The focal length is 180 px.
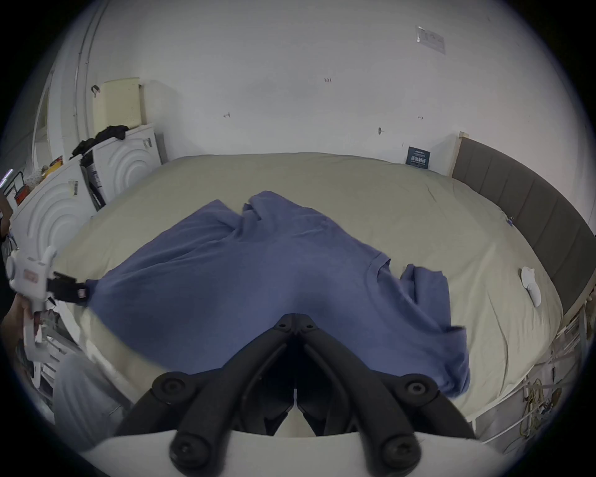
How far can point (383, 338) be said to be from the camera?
0.191 meters

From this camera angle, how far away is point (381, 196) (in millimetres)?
501

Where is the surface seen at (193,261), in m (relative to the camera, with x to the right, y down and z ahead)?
(-0.194, 0.042, 0.290)

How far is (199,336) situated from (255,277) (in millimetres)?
126

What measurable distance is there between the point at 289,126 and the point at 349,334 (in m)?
1.110

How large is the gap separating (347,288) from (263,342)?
20.4 cm

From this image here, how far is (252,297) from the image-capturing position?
0.796ft

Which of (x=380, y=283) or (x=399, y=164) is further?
(x=399, y=164)

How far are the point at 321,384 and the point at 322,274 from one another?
8.56 inches

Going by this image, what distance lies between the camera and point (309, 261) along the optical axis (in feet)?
0.979

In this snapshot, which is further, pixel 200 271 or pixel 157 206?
pixel 157 206

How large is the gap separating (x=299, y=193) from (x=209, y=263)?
0.316 m

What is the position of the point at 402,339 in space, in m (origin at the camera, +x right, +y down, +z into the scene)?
(0.143, 0.137, 0.188)

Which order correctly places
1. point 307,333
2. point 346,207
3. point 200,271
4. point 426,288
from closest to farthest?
point 307,333 < point 426,288 < point 200,271 < point 346,207

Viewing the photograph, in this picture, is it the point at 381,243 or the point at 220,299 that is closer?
the point at 220,299

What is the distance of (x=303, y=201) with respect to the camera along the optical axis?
46.0 cm

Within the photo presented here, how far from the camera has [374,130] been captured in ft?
2.923

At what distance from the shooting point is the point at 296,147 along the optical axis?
1.022 metres

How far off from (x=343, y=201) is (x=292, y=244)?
22.2 cm

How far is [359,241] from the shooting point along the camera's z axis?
1.114 feet

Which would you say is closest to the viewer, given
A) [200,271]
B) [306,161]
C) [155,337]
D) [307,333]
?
[307,333]

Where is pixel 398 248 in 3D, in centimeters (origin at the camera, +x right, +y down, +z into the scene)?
(20.6, 2.1, 32.4)

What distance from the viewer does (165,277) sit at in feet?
0.840
